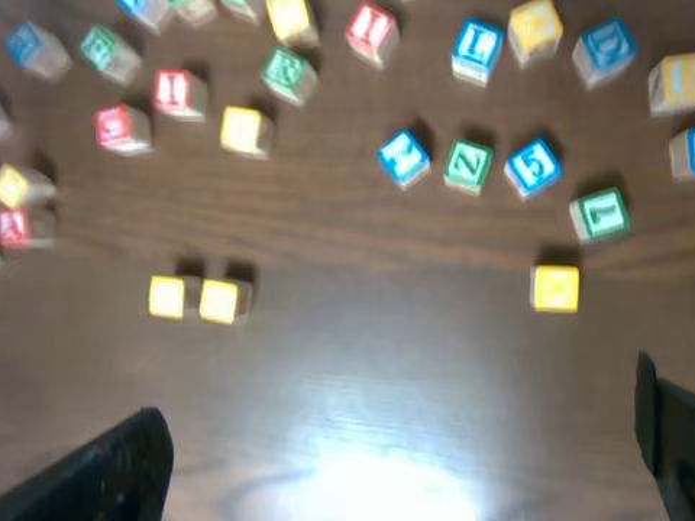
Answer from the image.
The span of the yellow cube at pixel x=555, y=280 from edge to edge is 3 centimeters.
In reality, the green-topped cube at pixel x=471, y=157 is 3 centimeters wide.
